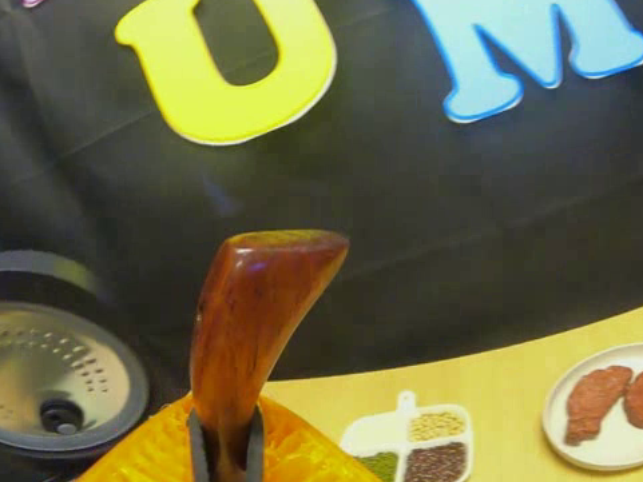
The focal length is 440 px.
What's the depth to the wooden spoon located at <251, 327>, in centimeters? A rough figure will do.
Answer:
10 centimeters
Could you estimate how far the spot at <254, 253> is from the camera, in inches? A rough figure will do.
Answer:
4 inches
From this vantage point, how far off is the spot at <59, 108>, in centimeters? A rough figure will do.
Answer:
73 centimeters
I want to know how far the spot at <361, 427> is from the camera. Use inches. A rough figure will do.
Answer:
21 inches
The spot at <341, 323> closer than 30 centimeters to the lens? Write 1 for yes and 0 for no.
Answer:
0
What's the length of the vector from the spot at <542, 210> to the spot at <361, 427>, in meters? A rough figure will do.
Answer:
0.43 meters
